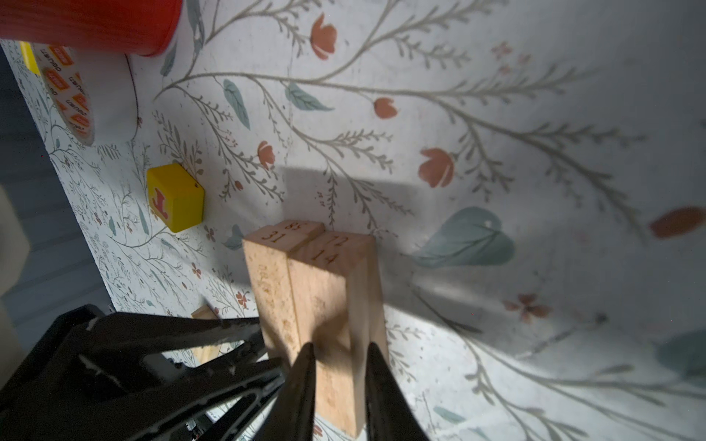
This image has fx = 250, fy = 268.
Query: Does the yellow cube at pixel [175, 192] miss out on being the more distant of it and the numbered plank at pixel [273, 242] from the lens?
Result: no
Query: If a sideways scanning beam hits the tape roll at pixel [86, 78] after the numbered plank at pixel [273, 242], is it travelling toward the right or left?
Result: left
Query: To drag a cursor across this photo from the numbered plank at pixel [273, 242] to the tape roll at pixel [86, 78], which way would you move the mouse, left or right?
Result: left
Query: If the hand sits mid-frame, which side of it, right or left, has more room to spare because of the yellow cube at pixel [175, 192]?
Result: right
